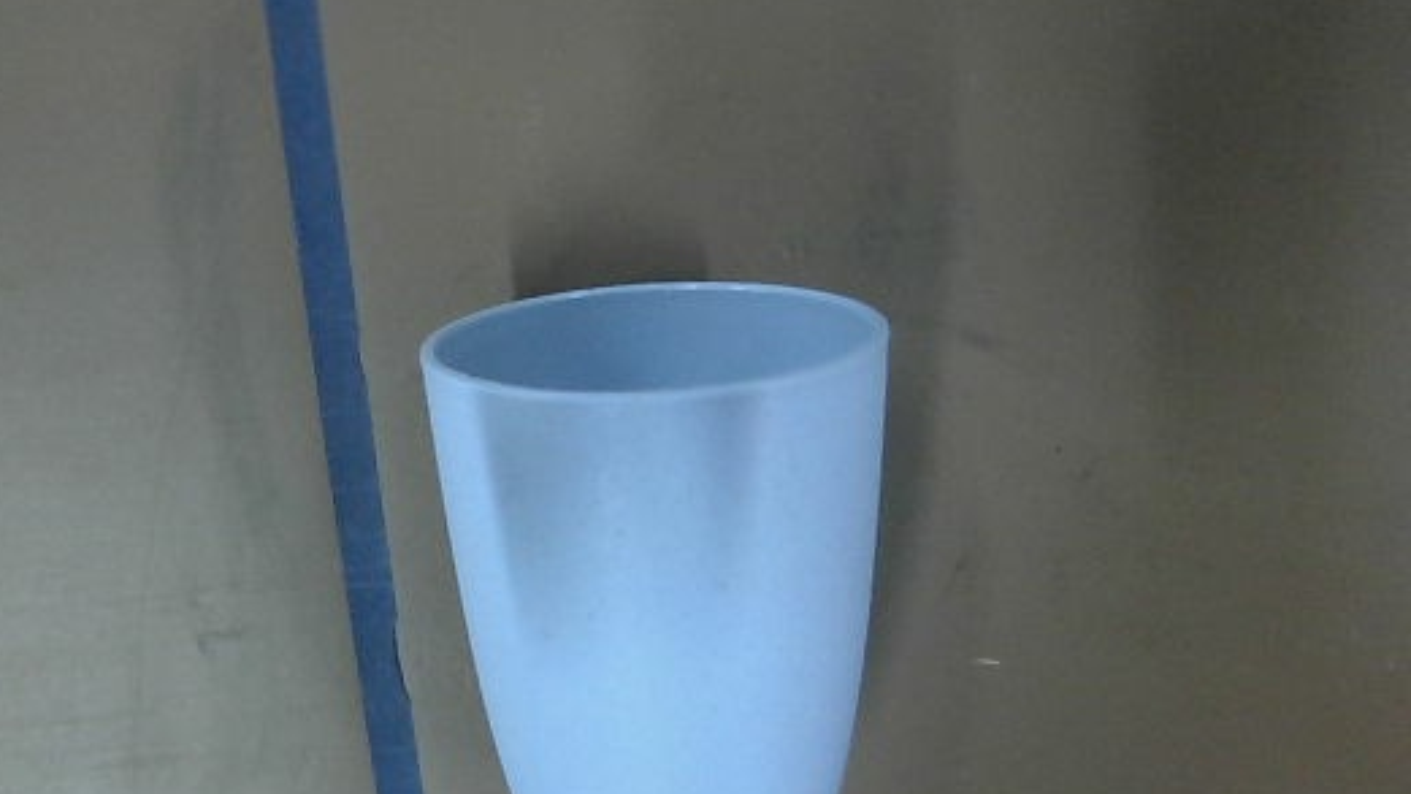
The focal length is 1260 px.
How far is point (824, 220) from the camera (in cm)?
25.2
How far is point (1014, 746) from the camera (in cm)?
27.6
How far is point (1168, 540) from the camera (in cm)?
26.8
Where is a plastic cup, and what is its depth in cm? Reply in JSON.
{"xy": [662, 451], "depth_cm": 18.4}
